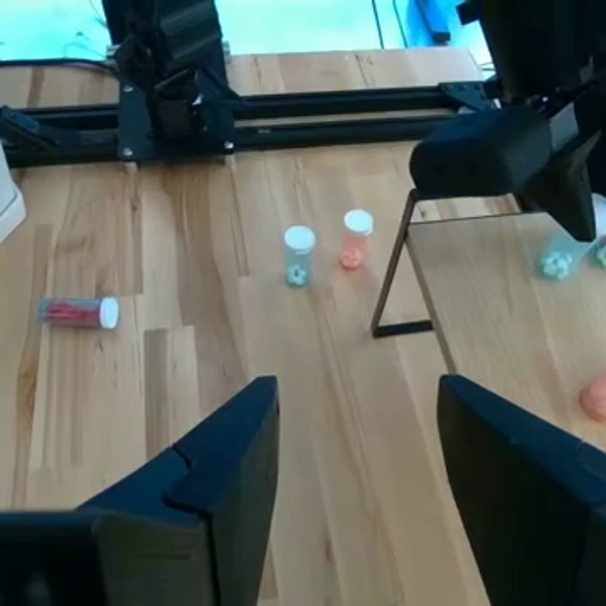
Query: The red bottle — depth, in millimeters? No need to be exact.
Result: 470
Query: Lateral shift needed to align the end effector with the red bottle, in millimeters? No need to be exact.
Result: left: 216
